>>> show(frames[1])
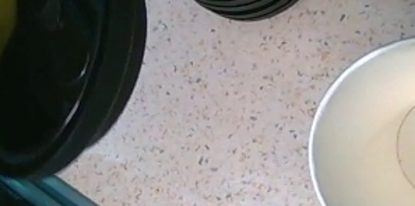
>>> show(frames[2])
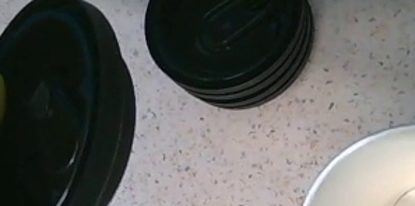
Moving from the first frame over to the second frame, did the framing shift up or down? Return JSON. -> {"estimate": "up"}
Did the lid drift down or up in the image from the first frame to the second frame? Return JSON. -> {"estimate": "down"}
